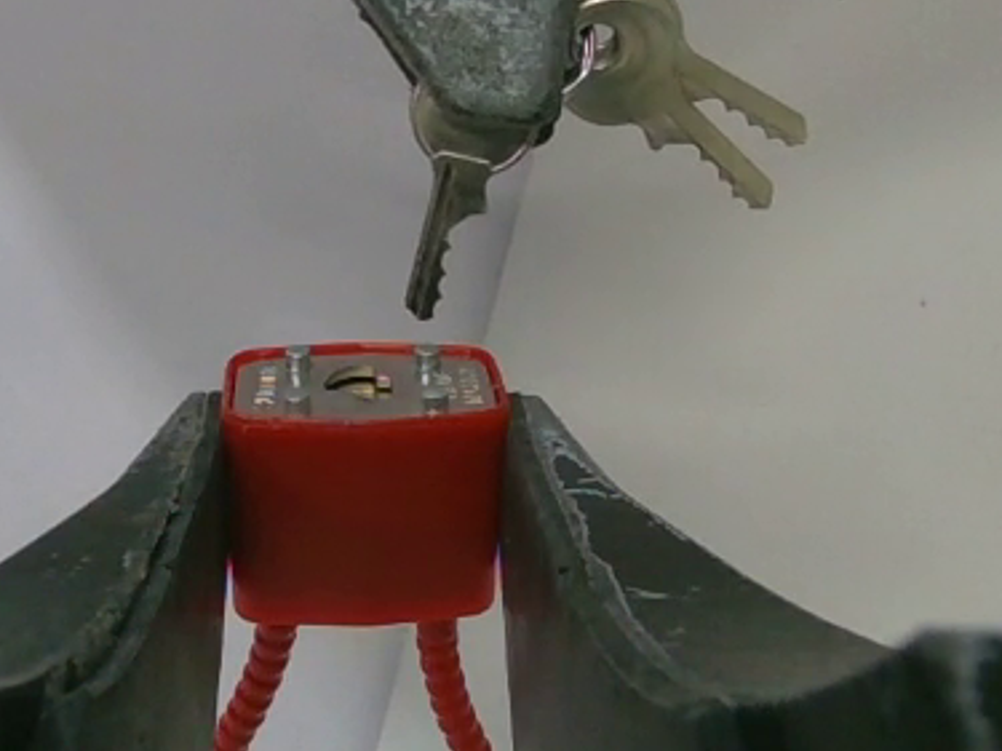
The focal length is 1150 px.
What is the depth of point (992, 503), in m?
0.431
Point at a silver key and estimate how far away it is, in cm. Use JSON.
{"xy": [647, 76], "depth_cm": 13.1}
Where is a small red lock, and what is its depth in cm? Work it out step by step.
Location: (364, 420)
Edge pixels: (367, 343), (367, 624)
Size in pixels = 624 − 343 = 281 px
Physical size ≈ 3.4 cm
Distance = focal length × physical size / size in pixels = 1150 × 3.4 / 281 = 13.9 cm
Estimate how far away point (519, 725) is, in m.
0.120
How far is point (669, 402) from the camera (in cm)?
61.5
